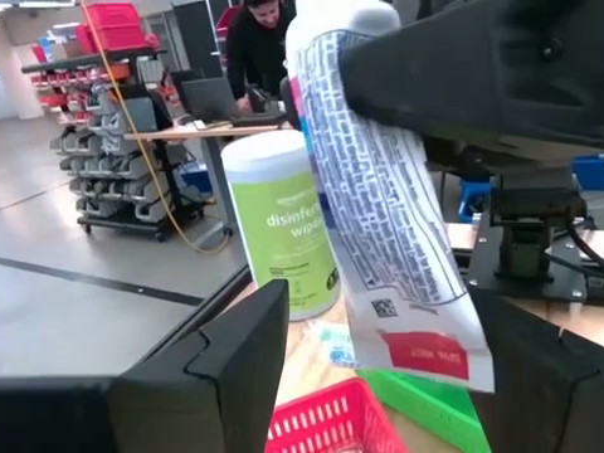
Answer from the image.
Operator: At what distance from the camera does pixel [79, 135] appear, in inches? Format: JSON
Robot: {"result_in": 118.6}
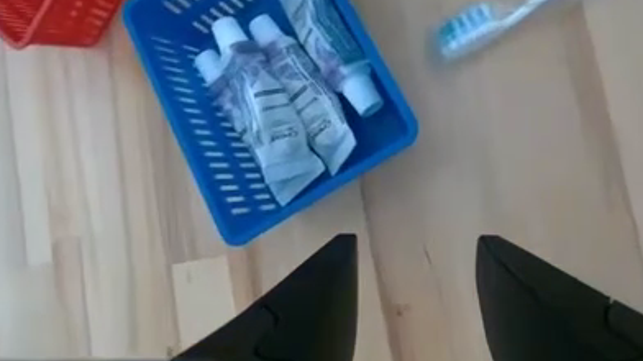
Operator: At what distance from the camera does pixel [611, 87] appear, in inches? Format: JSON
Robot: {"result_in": 10.2}
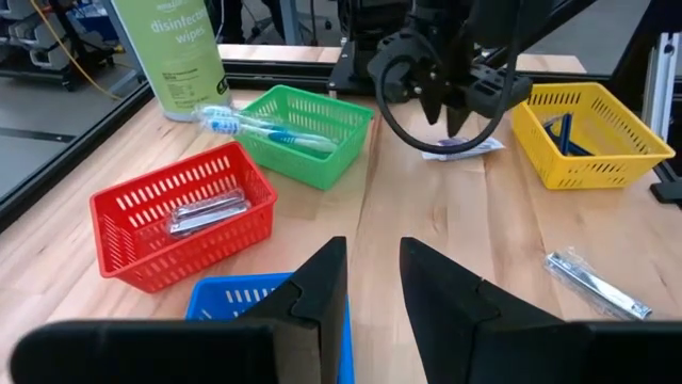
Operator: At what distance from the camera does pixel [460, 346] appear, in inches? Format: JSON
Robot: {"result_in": 2.5}
